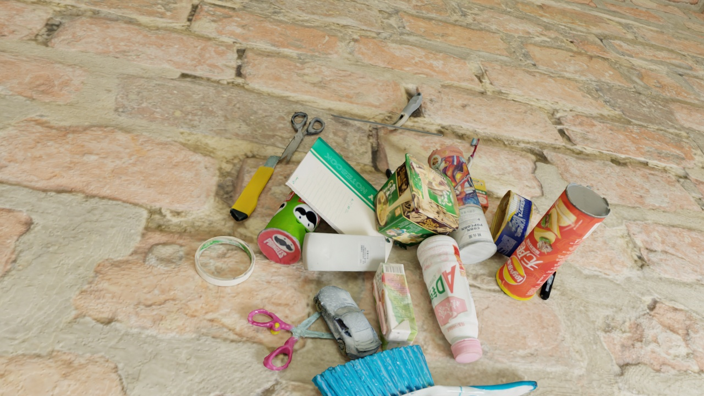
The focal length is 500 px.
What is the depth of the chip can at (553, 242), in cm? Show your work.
Edge pixels: (594, 192), (509, 296)
Actual span across the view: about 21.1 cm
Apparent span = sqrt((594 - 509)^2 + (296 - 192)^2) = 134 px
Distance = focal length * actual span / apparent span = 500 * 21.1 / 134 = 78.7 cm
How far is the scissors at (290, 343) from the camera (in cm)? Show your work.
Edge pixels: (247, 317), (334, 338)
Actual span across the view: about 12.0 cm
Apparent span = sqrt((334 - 247)^2 + (338 - 317)^2) = 89 px
Distance = focal length * actual span / apparent span = 500 * 12.0 / 89 = 67.4 cm
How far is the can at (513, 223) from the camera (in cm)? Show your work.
Edge pixels: (523, 196), (496, 251)
Actual span across the view: about 11.1 cm
Apparent span = sqrt((523 - 496)^2 + (251 - 196)^2) = 61 px
Distance = focal length * actual span / apparent span = 500 * 11.1 / 61 = 91.0 cm
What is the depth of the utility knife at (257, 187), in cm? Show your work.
Edge pixels: (278, 156), (235, 219)
Actual span across the view: about 13.3 cm
Apparent span = sqrt((278 - 235)^2 + (219 - 156)^2) = 76 px
Distance = focal length * actual span / apparent span = 500 * 13.3 / 76 = 87.5 cm
